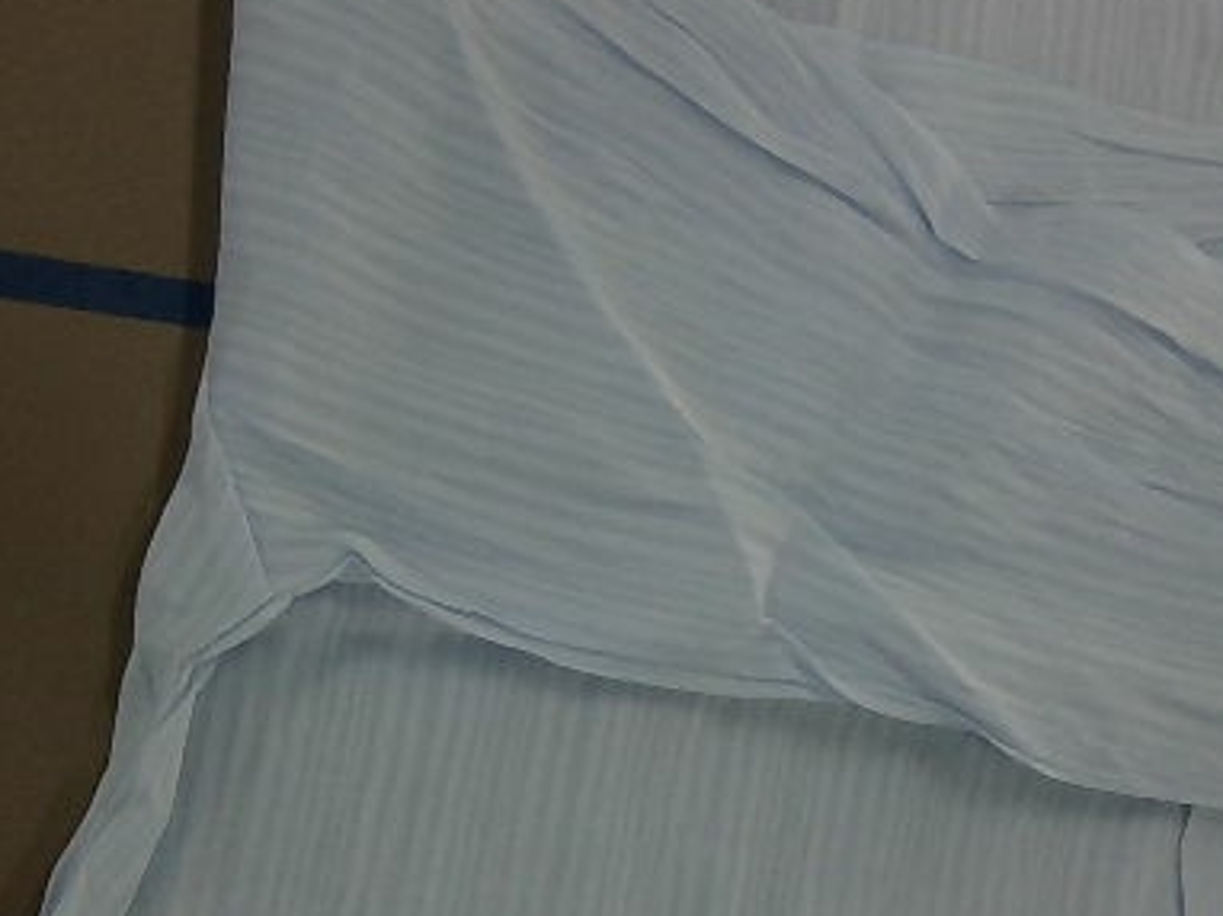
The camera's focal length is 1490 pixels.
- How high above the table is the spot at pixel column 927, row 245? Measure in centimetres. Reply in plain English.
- Relative to the table, the height of the spot at pixel column 927, row 245 is 0.0 centimetres.
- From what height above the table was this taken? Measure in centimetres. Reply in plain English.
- The camera is 30.5 centimetres above the table.
